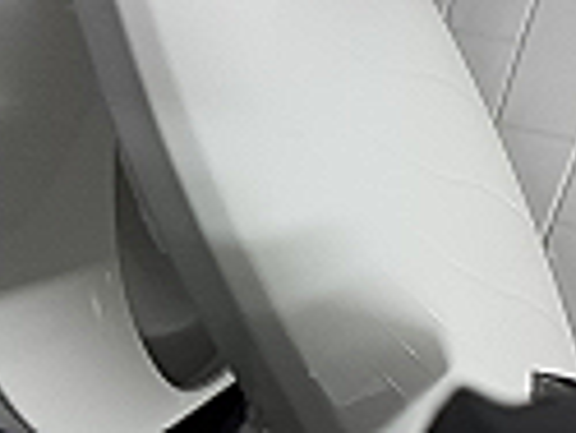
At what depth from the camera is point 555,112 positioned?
0.371 m

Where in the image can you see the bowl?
(66,347)

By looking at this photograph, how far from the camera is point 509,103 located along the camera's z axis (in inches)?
15.47

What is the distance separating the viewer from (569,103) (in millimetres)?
364

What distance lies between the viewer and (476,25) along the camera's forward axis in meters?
0.401

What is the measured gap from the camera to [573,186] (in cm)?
36.9

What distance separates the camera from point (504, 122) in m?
0.397

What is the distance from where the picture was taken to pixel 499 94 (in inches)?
15.60

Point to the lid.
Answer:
[380, 195]

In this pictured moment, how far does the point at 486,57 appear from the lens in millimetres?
400
